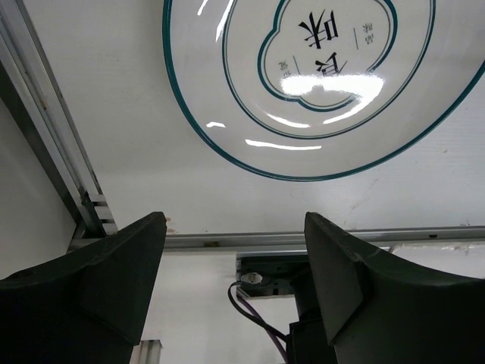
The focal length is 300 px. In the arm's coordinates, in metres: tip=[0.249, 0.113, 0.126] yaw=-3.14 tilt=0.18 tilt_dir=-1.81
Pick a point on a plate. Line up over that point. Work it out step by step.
Plate: pixel (304, 90)
Spot straight below the gripper: (231, 126)
Offset right in the image ≈ 0.052 m
Offset up in the image ≈ 0.024 m
Image right, in the arm's axes = (cos(yaw), sin(yaw)) = (cos(-3.14), sin(-3.14)) = (-1.000, -0.002)
Image up, in the arm's axes = (-sin(yaw), cos(yaw)) = (0.002, -1.000)
Move = offset right × image right + offset up × image up = 0.052 × (-1.000, -0.002) + 0.024 × (0.002, -1.000) = (-0.052, -0.024) m
Target = tip + move = (0.249, 0.113) + (-0.052, -0.024) = (0.197, 0.089) m
Length of the move = √((-0.052)² + (-0.024)²) = 0.057 m
Lined up before the move (within 0.02 m)? 0.057 ≥ 0.02, so no
